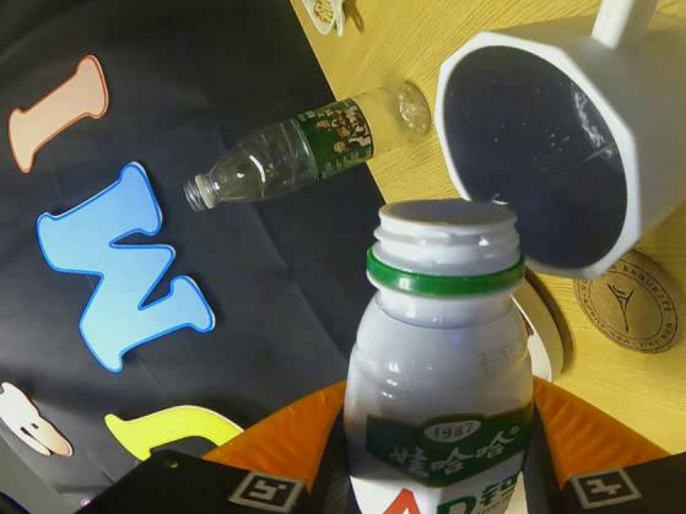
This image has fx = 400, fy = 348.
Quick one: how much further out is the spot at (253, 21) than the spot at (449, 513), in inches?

23

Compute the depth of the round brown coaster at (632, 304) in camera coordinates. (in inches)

8

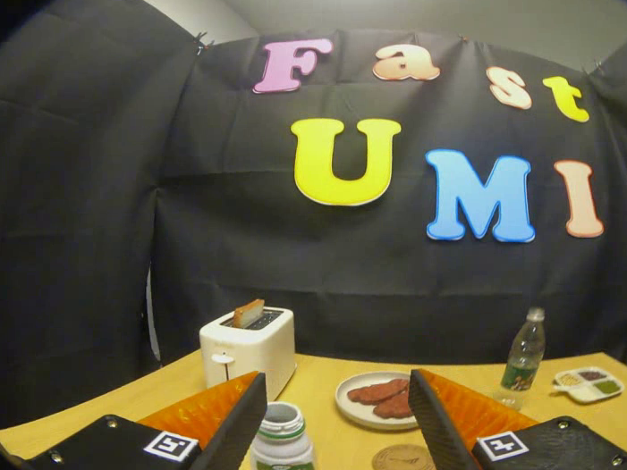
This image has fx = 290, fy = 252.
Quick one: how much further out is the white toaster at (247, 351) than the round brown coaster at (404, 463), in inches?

6

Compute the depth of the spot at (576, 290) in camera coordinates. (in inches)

24

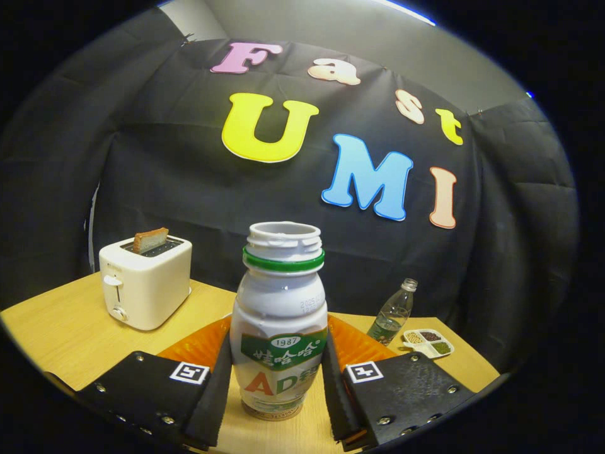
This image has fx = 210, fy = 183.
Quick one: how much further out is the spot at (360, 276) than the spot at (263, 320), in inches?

24

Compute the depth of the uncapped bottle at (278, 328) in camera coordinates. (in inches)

3

